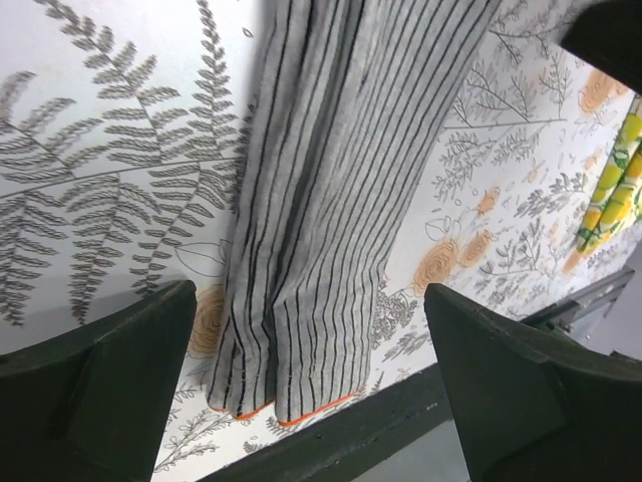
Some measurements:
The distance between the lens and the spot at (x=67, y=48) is 0.097 metres.
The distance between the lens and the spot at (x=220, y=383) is 0.169 metres.
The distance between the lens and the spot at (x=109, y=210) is 0.122 metres.
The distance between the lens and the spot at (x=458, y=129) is 0.201 metres.
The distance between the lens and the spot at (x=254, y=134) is 0.134 metres.
